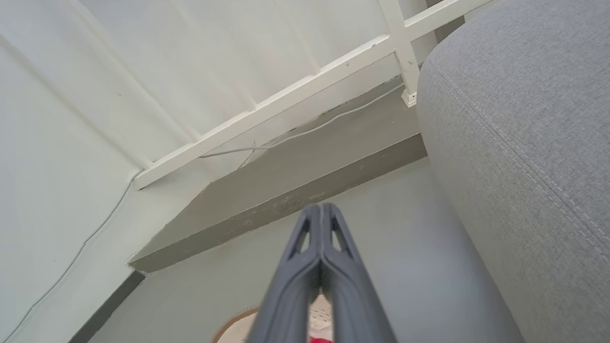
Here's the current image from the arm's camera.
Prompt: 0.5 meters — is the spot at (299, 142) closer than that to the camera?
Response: no

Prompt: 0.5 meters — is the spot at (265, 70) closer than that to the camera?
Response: no

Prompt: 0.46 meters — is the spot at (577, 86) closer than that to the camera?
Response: yes

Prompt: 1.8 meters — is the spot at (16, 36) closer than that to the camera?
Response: yes

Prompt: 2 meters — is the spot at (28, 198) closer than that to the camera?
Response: yes

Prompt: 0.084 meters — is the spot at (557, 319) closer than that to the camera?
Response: no

